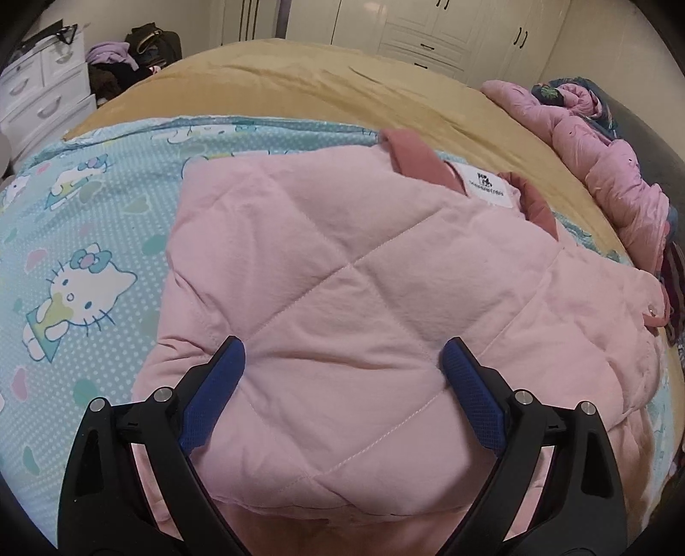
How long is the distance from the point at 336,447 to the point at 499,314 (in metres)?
0.097

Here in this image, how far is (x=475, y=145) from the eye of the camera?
41.9 cm

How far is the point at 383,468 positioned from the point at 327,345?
54mm

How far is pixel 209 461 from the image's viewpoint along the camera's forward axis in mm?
68

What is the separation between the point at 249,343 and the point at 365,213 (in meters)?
0.083

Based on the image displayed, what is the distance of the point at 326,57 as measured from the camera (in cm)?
73.6

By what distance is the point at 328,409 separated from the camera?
0.291 ft

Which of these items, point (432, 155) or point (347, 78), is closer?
point (432, 155)

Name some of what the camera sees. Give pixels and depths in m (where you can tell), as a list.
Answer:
- blue cartoon-cat sheet (86, 240)
- pale pink quilted jacket (343, 274): 0.119 m

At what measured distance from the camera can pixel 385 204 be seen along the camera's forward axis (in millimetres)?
135

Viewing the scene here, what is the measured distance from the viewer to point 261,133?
267 millimetres

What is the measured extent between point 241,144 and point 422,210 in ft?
0.718

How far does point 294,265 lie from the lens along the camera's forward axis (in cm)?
11.8

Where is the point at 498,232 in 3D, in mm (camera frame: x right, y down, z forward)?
(99, -25, 145)

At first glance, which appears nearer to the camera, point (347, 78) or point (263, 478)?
point (263, 478)

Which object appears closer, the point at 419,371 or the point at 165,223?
the point at 419,371

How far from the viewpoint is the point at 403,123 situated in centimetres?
38.5

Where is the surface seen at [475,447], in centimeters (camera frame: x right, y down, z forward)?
(5.0, 6.6, 7.4)
